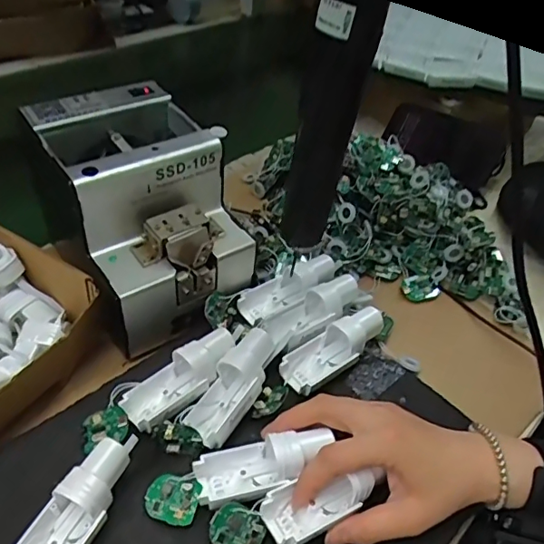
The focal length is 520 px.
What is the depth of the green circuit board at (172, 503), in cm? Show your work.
Opposite edges: (144, 500), (198, 500)
Real span ≈ 3.6 cm
Apparent span = 198 − 144 = 54 px
Depth = focal length × real span ÷ apparent span = 520 × 3.6 ÷ 54 = 34.7 cm
